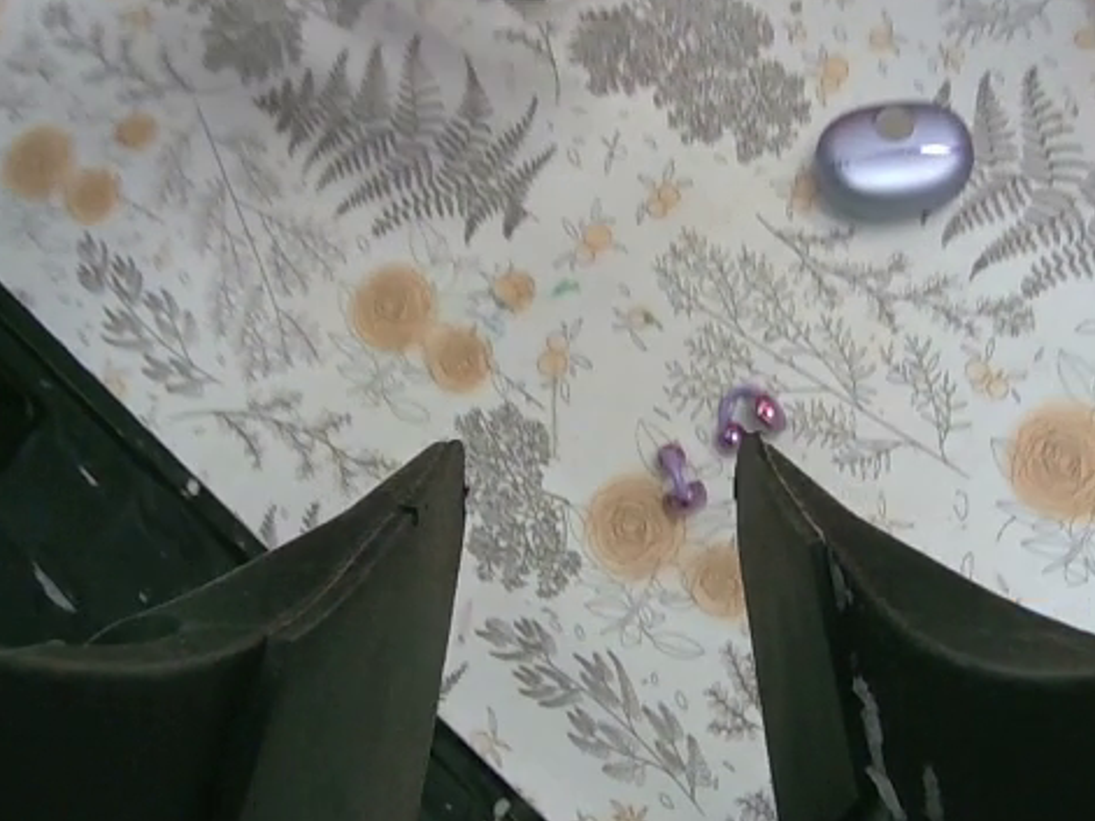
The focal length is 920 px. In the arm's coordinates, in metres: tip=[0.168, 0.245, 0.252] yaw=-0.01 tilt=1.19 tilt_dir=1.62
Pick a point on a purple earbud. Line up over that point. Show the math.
Purple earbud: pixel (686, 494)
Where the gripper would land: (700, 567)
Offset right in the image ≈ -0.003 m
Offset up in the image ≈ 0.027 m
Image right, in the arm's axes = (cos(yaw), sin(yaw)) = (cos(-0.01), sin(-0.01)) = (1.000, -0.010)
Image up, in the arm's axes = (-sin(yaw), cos(yaw)) = (0.010, 1.000)
Move = offset right × image right + offset up × image up = -0.003 × (1.000, -0.010) + 0.027 × (0.010, 1.000) = (-0.003, 0.027) m
New position = tip + move = (0.168, 0.245) + (-0.003, 0.027) = (0.165, 0.272) m
Length of the move = √((-0.003)² + 0.027²) = 0.027 m
Lined up before the move (within 0.02 m)? 0.027 ≥ 0.02, so no
